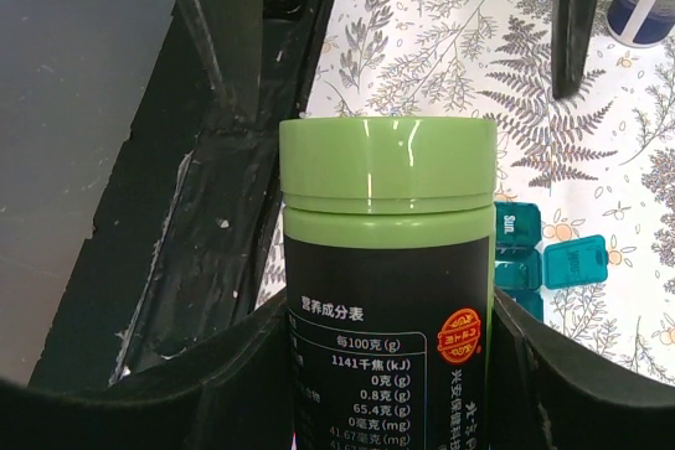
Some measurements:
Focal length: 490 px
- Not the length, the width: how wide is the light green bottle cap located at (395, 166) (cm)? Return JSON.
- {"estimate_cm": 1.7}
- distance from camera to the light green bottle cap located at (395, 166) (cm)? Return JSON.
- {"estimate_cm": 9.0}
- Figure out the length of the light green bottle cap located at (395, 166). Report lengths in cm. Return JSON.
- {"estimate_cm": 4.5}
